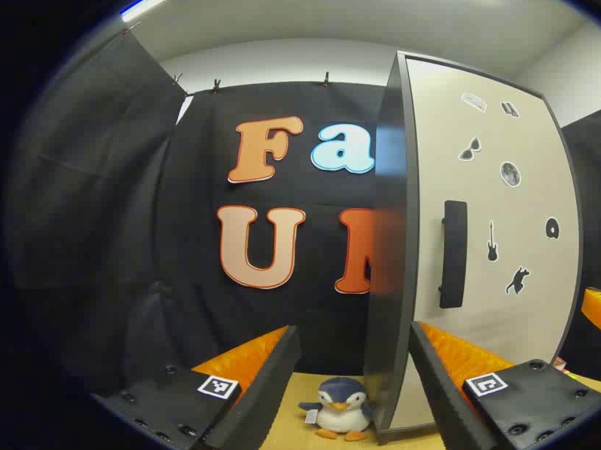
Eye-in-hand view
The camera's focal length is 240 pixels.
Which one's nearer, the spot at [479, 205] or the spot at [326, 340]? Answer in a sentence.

Comparing how far the spot at [479, 205] and the spot at [326, 340] are from the camera, the nearer is the spot at [479, 205].

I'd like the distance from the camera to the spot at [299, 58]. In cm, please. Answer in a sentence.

From the viewpoint of this photo, the spot at [299, 58] is 90.1 cm away.

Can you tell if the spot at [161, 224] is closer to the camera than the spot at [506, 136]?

no

